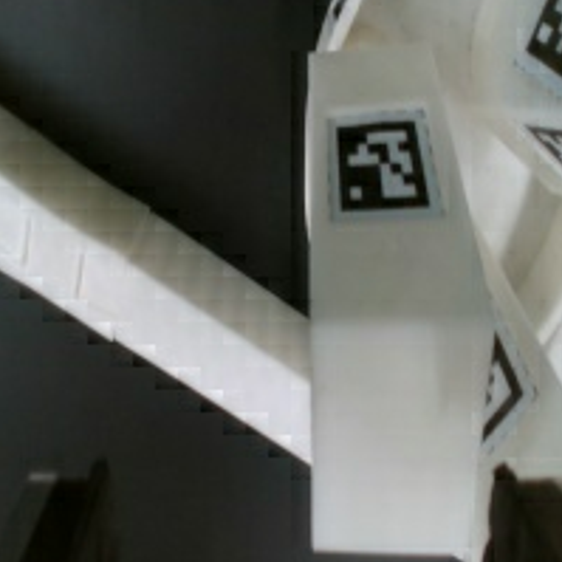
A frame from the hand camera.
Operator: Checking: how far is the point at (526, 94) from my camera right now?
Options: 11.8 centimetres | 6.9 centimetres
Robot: 11.8 centimetres
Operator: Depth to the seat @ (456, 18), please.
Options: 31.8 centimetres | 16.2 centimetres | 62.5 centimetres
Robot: 16.2 centimetres
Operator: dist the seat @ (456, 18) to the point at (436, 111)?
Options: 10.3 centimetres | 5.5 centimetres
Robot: 5.5 centimetres
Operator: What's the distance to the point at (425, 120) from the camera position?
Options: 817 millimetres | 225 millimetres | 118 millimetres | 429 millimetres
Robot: 118 millimetres
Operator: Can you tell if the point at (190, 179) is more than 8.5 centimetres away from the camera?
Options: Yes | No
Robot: Yes
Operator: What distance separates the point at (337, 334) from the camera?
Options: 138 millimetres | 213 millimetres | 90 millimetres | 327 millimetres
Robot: 90 millimetres
